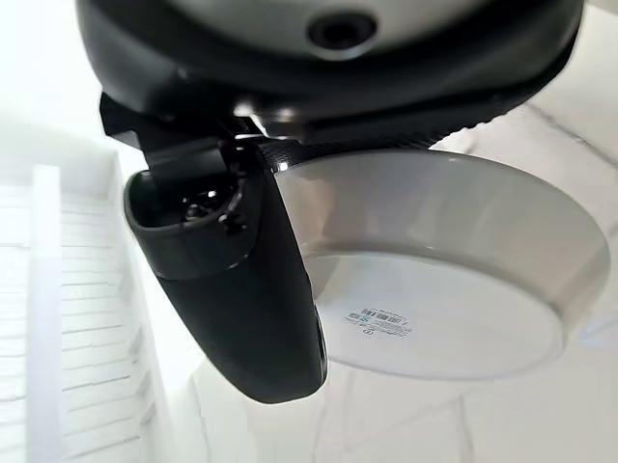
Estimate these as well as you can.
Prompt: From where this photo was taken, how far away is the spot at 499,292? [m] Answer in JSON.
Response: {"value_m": 0.108}

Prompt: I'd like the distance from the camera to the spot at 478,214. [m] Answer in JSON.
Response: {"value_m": 0.100}

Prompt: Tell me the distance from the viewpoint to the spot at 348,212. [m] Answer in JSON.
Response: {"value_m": 0.106}

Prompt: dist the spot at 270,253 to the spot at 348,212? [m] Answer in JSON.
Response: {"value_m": 0.049}

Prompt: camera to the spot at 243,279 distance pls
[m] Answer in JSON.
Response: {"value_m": 0.062}

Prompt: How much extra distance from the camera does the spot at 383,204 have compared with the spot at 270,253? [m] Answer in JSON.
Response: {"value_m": 0.038}

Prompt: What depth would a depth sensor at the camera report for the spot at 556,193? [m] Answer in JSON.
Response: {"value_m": 0.103}

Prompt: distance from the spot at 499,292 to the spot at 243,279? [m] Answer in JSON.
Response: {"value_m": 0.096}

